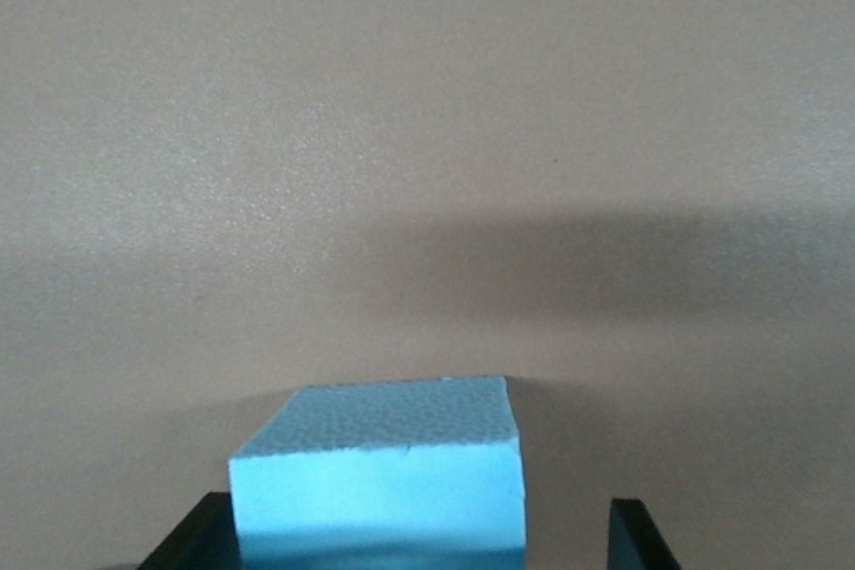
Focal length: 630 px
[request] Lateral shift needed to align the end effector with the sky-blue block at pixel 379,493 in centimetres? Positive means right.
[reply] -0.6
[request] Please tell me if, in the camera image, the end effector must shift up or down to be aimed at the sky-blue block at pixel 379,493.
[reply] up
